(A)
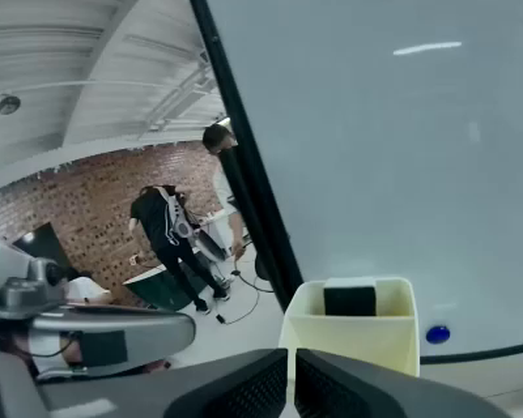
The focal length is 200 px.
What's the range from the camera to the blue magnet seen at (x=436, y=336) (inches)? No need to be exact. around 6 inches
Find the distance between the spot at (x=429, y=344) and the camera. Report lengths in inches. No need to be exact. around 6 inches
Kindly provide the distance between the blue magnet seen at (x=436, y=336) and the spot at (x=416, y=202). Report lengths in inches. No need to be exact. around 7 inches
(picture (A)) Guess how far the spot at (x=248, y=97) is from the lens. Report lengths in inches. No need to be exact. around 7 inches
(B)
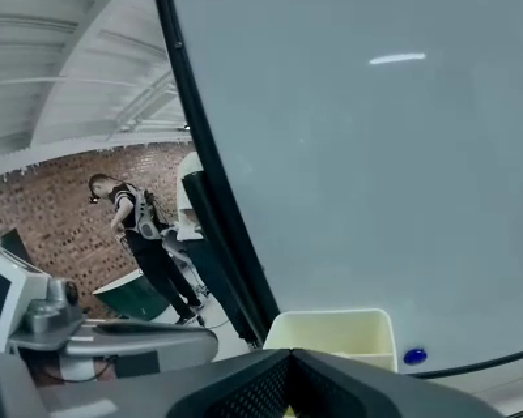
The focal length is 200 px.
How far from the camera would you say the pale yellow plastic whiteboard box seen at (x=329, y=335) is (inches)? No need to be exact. around 7 inches
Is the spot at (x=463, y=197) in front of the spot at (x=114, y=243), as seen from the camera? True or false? true
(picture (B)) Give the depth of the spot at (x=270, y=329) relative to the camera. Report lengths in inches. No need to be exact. around 8 inches
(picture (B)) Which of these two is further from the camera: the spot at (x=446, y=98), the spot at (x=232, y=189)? the spot at (x=232, y=189)
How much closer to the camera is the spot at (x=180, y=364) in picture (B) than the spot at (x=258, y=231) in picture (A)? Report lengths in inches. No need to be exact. 4 inches
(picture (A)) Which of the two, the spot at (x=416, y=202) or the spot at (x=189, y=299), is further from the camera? the spot at (x=189, y=299)
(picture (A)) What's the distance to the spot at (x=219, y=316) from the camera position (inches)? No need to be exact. around 72 inches
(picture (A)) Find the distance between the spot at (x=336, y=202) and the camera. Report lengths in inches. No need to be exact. around 7 inches
